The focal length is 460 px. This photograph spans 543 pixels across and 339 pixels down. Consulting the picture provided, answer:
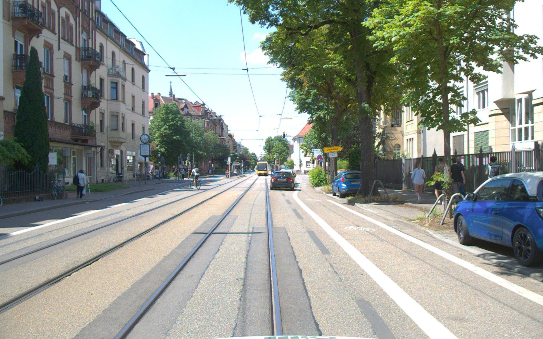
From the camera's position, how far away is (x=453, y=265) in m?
7.41

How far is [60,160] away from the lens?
42.6 meters

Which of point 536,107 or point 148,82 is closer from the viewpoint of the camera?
point 536,107

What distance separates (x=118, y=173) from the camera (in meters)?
52.6

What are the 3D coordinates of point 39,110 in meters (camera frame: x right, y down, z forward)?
(-12.14, -2.77, 23.41)

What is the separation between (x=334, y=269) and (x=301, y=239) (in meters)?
3.01

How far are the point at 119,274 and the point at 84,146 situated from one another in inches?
1531

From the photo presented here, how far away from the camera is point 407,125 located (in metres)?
48.2

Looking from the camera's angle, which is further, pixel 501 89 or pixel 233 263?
pixel 501 89

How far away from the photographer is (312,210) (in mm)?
17429

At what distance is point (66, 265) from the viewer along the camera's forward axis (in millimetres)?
7378

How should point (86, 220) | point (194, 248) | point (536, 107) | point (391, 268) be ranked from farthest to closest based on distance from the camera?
1. point (536, 107)
2. point (86, 220)
3. point (194, 248)
4. point (391, 268)

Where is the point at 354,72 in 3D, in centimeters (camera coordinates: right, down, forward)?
(375, -432, 2184)

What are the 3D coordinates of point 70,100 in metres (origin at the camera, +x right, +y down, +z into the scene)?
(-17.98, -5.57, 40.01)

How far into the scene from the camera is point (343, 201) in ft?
74.0

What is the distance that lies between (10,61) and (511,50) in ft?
101

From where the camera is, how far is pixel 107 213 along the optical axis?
16.7 metres

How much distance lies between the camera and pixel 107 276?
649cm

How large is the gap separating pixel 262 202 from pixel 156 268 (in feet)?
45.3

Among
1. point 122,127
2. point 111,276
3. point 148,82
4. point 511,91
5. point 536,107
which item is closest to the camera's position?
point 111,276

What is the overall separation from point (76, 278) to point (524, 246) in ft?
23.2

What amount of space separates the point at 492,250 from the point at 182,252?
5.95 m

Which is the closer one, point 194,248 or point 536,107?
point 194,248
